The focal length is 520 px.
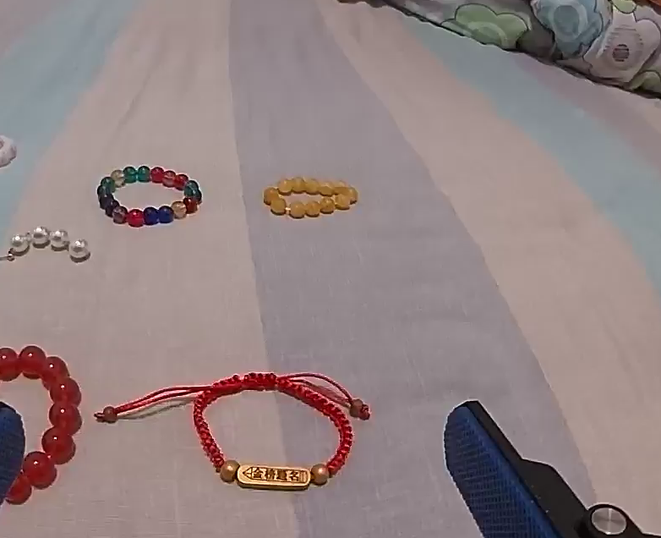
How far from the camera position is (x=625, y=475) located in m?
0.222

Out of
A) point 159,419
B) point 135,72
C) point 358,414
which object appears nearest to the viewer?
point 159,419

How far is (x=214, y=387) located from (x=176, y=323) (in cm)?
4.4

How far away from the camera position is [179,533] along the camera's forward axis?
6.92 inches

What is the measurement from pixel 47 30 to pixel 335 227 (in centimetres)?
55.5

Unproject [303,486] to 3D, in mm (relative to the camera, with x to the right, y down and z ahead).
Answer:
(-8, 87, 197)

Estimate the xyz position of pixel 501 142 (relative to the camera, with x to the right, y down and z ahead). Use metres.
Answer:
(0.166, -0.118, 0.470)

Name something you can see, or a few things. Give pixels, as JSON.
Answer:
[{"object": "red cord bracelet", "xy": [274, 433]}]

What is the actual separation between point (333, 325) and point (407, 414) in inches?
2.43

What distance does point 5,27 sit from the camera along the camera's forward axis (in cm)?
59.5

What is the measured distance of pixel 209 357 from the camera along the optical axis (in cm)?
23.9

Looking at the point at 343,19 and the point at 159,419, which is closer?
the point at 159,419

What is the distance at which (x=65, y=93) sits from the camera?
0.435 m

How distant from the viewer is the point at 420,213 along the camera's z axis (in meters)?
0.357

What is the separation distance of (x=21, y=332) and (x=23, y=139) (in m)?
0.215

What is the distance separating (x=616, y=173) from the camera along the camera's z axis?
18.48 inches

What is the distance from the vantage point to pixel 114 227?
0.958 ft

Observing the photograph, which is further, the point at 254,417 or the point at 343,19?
the point at 343,19
